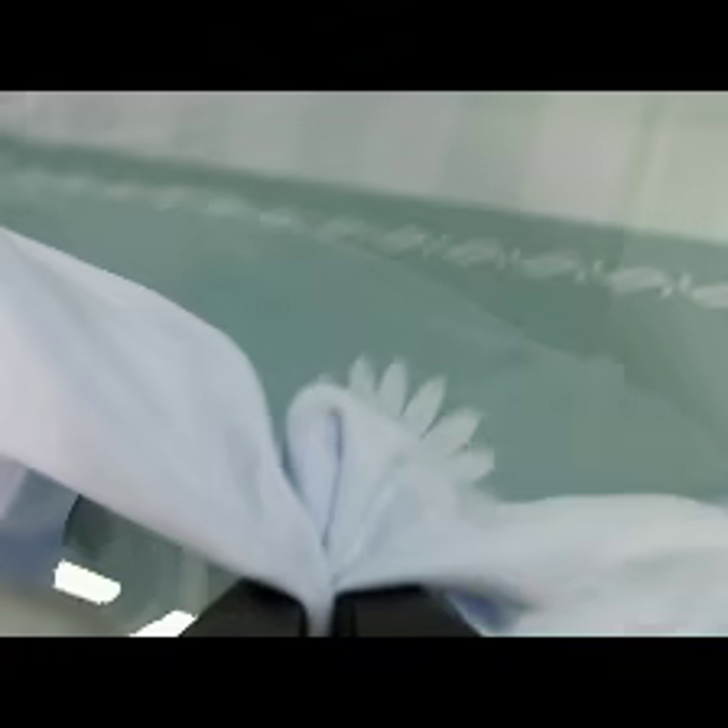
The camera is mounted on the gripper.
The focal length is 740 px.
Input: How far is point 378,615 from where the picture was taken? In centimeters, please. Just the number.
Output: 14.0
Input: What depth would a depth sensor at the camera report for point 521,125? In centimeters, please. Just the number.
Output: 32.9
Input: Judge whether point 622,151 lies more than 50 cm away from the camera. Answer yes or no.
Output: No
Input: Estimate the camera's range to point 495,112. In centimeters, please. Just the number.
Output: 33.2
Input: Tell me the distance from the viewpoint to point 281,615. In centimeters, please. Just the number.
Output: 14.1
